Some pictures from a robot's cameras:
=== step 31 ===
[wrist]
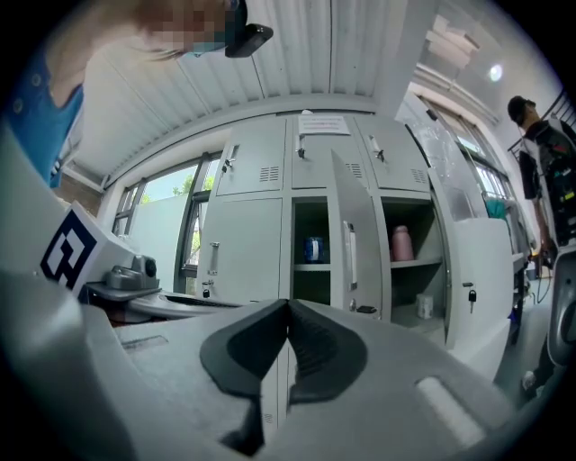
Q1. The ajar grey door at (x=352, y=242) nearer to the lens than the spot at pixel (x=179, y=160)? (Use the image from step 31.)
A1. yes

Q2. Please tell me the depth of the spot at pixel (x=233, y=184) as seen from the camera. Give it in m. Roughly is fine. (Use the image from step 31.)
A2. 0.48 meters

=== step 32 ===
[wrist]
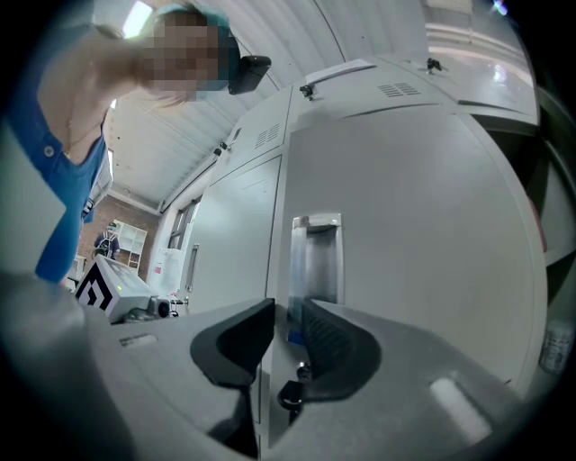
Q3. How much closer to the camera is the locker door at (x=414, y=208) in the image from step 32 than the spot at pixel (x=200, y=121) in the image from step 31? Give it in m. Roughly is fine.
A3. 1.18 meters

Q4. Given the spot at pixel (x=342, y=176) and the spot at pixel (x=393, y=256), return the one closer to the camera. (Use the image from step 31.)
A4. the spot at pixel (x=342, y=176)

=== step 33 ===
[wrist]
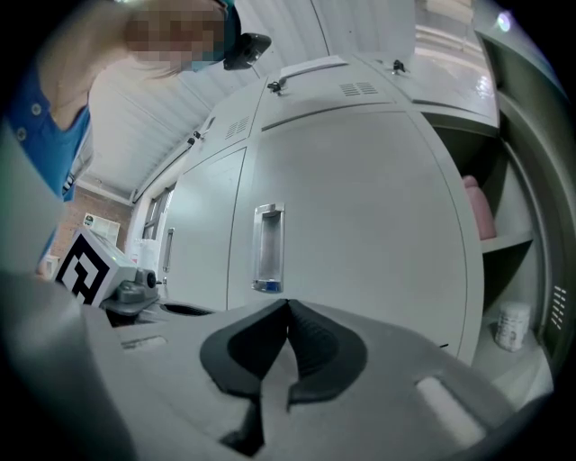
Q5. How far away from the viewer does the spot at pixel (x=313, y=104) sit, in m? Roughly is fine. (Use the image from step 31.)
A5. 1.13 meters

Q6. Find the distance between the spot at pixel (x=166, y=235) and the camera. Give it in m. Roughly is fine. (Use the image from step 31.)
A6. 1.42 meters

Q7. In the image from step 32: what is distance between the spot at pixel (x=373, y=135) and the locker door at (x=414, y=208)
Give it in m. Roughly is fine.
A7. 0.11 meters

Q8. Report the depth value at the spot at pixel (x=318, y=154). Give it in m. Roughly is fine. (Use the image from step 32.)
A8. 0.17 meters

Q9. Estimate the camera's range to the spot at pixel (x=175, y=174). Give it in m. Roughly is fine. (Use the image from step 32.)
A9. 2.26 meters

